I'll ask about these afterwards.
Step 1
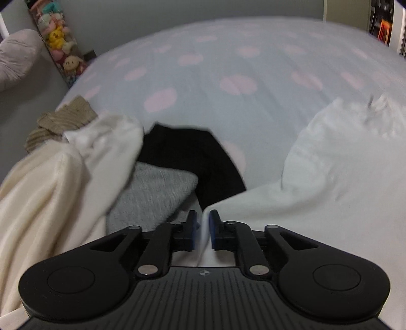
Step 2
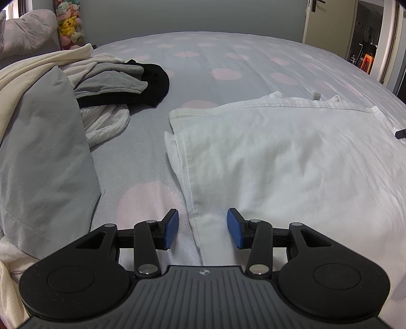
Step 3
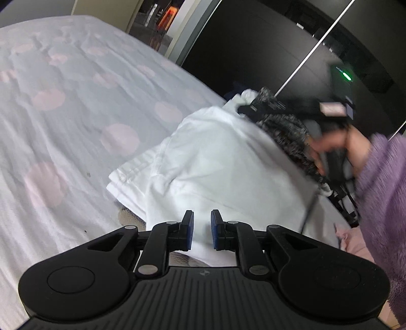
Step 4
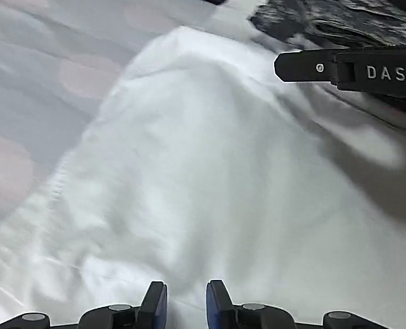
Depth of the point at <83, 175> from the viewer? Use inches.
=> Approximately 7.5 inches
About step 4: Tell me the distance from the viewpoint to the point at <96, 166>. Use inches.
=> Approximately 7.7 inches
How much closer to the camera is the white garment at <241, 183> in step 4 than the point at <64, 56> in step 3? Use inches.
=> 5.1 inches
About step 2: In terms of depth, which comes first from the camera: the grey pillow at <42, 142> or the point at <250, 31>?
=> The grey pillow at <42, 142>
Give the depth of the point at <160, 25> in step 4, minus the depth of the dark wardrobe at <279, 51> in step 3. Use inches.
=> -24.7 inches
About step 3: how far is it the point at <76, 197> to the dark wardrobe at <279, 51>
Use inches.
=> Approximately 56.8 inches
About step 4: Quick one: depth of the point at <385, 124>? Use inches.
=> Approximately 10.6 inches
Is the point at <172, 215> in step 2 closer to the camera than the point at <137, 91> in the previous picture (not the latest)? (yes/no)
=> Yes
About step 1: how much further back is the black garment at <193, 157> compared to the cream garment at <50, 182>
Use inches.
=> Approximately 3.8 inches
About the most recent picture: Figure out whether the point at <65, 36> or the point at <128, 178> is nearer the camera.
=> The point at <128, 178>
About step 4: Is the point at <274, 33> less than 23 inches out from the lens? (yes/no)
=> Yes
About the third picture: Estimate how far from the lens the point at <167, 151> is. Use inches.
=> Approximately 8.7 inches
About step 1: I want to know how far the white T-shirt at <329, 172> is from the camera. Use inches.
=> Approximately 7.5 inches
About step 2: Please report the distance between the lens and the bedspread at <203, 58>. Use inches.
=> Approximately 18.5 inches
